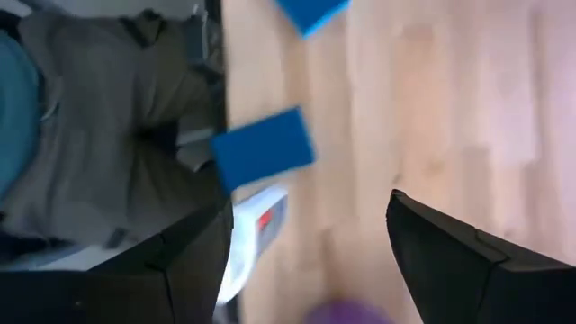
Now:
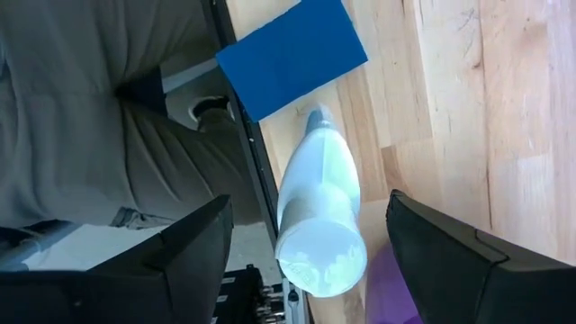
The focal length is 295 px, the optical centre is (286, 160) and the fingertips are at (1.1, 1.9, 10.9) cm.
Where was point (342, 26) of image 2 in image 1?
[301, 138]
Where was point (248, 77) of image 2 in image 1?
[232, 157]
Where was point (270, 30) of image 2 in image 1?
[253, 129]
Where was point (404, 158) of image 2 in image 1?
[339, 238]
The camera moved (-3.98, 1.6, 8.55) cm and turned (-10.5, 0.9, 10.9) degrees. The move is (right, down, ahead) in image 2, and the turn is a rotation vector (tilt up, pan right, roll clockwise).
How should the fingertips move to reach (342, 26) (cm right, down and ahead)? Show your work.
Same point in image 1: (301, 138)
Lens distortion: small
Without the rotation = (301, 138) rotated by (10.5, -0.9, -10.9) degrees = (287, 80)
Shift in x = 287 - 342 = -55 px
Pixels from centre = 287 - 286 = 1 px
Depth = (focal length · move right - pixels from centre · move ahead) / shift = (295 · (-3.98) - 1 · 8.55) / (-55) = (-1174.1 - 8.55) / (-55) = -1182.65 / (-55) = 21.5 cm
Right of the camera = (x - centre x) · depth / focal length = (342 - 286) · 21.5 / 295 = 4.1 cm
Down from the camera = (y - centre y) · depth / focal length = (26 - 160) · 21.5 / 295 = -9.8 cm
Offset = (right, down, depth) - fingertips = (4.1, -9.8, 21.5) - (1.1, 1.9, 10.9) = (3.0, -11.7, 10.6) cm
Would closing now pinch that exact spot? no
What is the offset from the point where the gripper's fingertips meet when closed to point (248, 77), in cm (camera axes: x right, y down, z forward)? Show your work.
Same point in image 1: (232, 157)
Lens distortion: small
Without the rotation = (232, 157) rotated by (10.5, -0.9, -10.9) degrees = (222, 113)
Shift in y = 113 - 77 = 36 px
Pixels from centre = 113 - 160 = -47 px
Depth = (focal length · move down - pixels from centre · move ahead) / shift = (295 · 1.6 - (-47) · 8.55) / 36 = (472 - (-401.85)) / 36 = 873.85 / 36 = 24.3 cm
Right of the camera = (x - centre x) · depth / focal length = (248 - 286) · 24.3 / 295 = -3.1 cm
Down from the camera = (y - centre y) · depth / focal length = (77 - 160) · 24.3 / 295 = -6.8 cm
Offset = (right, down, depth) - fingertips = (-3.1, -6.8, 24.3) - (1.1, 1.9, 10.9) = (-4.2, -8.7, 13.4) cm
Would closing now pinch that exact spot? no
